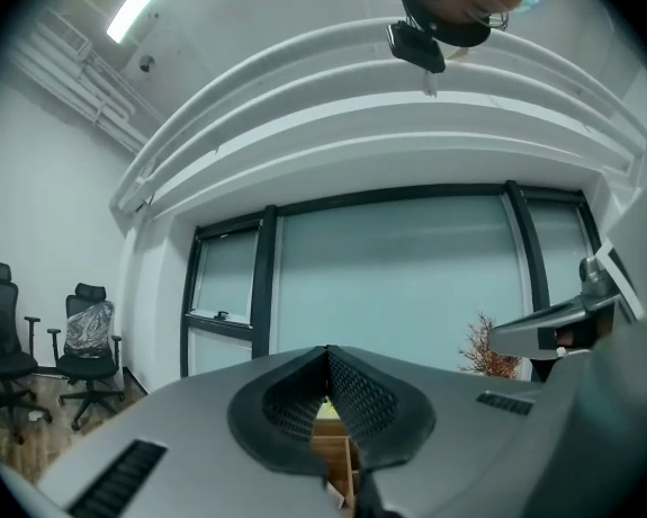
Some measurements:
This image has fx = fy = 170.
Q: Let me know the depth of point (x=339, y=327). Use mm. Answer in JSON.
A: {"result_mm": 911}
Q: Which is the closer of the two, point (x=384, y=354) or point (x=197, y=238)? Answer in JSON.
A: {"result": "point (x=384, y=354)"}
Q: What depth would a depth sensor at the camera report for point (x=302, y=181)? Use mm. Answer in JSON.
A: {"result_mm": 954}
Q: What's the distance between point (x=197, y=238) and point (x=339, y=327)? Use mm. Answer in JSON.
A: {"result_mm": 1512}
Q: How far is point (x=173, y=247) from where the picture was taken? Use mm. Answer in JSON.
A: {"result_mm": 1230}
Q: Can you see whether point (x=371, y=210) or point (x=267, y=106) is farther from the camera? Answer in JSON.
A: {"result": "point (x=371, y=210)"}
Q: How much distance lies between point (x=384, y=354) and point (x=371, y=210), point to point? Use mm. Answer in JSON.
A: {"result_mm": 843}
